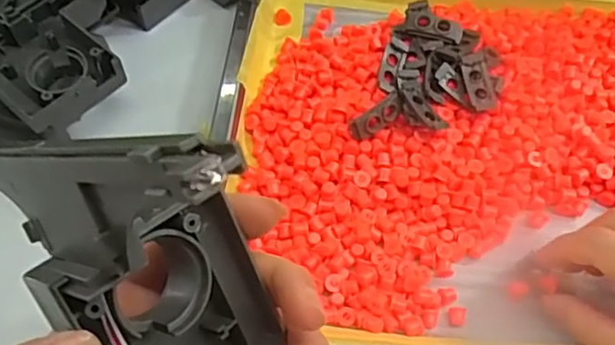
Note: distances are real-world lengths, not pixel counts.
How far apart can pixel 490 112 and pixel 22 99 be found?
252 mm

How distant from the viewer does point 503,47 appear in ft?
1.244

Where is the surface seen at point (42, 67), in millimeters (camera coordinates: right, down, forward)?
(-140, -55, 335)

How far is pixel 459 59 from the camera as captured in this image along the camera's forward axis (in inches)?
13.95

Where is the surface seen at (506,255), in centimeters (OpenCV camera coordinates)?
(10.7, 4.5, 32.8)

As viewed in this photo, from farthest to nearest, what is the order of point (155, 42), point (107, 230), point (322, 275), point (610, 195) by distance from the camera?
point (155, 42), point (610, 195), point (322, 275), point (107, 230)

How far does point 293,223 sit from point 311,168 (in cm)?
3.1

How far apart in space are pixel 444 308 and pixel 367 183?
0.075 meters

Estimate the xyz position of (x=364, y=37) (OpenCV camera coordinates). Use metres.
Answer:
(0.036, -0.083, 0.383)

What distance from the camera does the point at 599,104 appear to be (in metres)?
0.359

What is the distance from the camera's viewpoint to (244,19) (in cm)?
38.3

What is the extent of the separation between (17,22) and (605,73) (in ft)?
1.127

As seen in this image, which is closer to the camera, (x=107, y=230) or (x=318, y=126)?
(x=107, y=230)

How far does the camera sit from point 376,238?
12.56 inches

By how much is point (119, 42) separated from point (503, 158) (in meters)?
0.245

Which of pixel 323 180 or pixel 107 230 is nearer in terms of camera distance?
pixel 107 230

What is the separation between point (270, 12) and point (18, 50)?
14.9cm

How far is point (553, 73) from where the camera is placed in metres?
0.373

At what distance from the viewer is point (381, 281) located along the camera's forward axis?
0.305m

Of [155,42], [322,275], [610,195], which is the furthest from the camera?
[155,42]

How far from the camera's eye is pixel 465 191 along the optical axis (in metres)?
0.329

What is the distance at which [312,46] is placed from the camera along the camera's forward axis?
38.2cm

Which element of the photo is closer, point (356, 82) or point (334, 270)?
point (334, 270)
